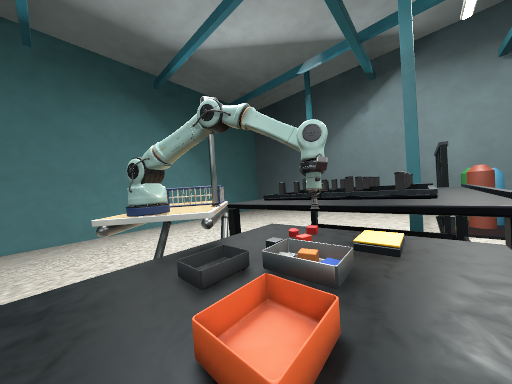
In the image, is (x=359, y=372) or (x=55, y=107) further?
(x=55, y=107)

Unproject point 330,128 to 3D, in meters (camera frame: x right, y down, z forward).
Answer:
(2.823, -2.406, 7.079)

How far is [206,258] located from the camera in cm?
56.2

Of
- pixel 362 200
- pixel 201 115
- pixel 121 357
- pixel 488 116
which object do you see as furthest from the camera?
pixel 488 116

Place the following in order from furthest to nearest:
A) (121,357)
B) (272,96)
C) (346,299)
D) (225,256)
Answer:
(272,96), (225,256), (346,299), (121,357)

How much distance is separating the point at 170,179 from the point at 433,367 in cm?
715.4

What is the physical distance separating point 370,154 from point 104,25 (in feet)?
26.150

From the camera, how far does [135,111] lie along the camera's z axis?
5.851 metres

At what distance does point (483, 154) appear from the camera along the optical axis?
4.644 meters

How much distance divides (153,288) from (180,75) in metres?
7.460

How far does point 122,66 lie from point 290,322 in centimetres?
782.5

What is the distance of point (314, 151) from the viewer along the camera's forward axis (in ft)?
1.584

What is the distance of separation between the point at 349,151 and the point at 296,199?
5798mm

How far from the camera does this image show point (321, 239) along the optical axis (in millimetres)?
749

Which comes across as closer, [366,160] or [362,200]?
[362,200]

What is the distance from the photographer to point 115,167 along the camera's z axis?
541.4 cm

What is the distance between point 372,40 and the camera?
5.258 metres

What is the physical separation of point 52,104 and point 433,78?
32.515ft

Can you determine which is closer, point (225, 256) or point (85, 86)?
point (225, 256)

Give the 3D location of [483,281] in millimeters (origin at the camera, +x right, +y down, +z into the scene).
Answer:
(464, 182, 381)

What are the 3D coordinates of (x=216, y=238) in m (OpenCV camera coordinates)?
(-0.889, 1.046, 4.203)

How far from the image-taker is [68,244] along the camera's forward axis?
4597mm

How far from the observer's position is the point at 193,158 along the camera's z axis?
7.265 m
